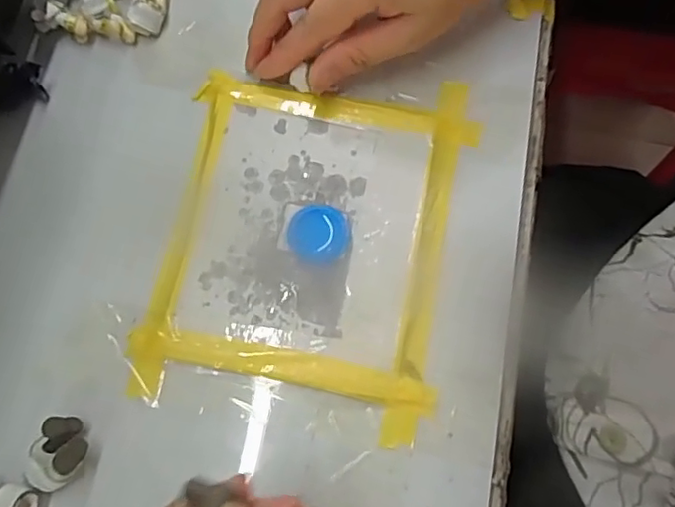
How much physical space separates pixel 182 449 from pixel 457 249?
0.159 m

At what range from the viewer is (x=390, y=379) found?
0.274 metres

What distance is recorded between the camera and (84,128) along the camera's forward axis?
1.034 feet

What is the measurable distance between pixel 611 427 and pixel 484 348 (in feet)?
0.283

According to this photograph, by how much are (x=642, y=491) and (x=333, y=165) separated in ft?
0.724

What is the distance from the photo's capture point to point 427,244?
28.8 centimetres

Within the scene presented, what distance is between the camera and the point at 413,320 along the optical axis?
280 millimetres

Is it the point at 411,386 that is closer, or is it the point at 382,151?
the point at 411,386

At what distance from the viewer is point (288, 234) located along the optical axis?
0.290 metres

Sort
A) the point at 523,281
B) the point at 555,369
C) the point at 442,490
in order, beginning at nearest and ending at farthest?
the point at 442,490, the point at 523,281, the point at 555,369

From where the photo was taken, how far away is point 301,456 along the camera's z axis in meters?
0.268

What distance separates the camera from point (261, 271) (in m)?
0.289

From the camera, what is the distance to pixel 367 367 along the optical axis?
0.275 meters

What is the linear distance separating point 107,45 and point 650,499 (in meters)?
0.369

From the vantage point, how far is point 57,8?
1.033 feet

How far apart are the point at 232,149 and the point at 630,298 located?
23.1 cm

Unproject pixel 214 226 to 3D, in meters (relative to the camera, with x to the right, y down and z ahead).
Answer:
(-0.062, -0.014, 0.295)

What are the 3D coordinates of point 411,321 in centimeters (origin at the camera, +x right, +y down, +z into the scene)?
(3.4, 3.2, 28.0)

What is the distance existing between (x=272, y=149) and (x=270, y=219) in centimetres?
3.8

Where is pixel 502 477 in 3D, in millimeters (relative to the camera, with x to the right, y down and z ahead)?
(74, 100, 271)

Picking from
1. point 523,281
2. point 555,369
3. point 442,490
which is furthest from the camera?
point 555,369

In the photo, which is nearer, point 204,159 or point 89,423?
point 89,423
